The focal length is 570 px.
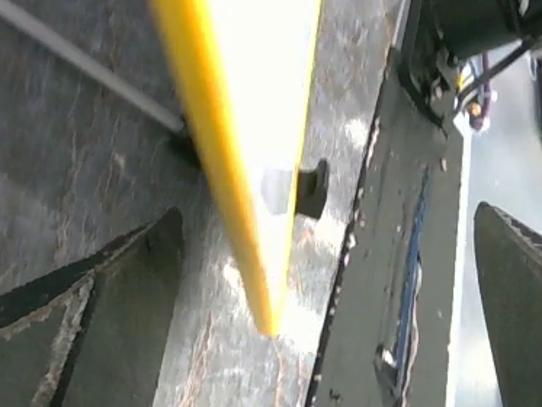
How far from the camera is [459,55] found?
0.445m

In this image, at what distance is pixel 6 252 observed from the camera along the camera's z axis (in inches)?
6.53

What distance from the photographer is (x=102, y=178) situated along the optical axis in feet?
0.634

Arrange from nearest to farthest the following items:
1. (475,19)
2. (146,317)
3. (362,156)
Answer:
(146,317) < (362,156) < (475,19)

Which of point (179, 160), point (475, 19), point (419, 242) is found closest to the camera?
point (179, 160)

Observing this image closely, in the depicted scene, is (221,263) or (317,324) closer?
(221,263)

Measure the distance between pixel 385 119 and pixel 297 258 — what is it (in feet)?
0.460

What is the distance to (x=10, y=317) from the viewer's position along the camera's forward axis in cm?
8.8

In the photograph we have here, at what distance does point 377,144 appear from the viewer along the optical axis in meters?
0.345

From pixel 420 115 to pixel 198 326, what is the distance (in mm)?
260

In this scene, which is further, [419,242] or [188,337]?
[419,242]

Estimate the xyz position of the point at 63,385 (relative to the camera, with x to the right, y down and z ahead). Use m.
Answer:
(-0.031, 0.027, 0.093)

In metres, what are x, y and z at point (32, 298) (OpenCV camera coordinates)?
(-0.038, 0.015, 0.097)

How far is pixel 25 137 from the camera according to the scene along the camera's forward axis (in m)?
0.176

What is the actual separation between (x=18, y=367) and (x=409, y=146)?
329mm

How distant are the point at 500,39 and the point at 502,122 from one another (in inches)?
6.82

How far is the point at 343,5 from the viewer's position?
0.354 meters

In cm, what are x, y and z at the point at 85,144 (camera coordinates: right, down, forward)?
(-6.0, -1.9, 19.1)

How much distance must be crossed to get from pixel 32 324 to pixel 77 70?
0.129 meters

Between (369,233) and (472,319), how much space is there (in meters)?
0.134

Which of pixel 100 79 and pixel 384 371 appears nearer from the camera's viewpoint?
pixel 100 79

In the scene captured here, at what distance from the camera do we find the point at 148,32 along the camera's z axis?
0.727 ft

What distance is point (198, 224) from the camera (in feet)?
0.726
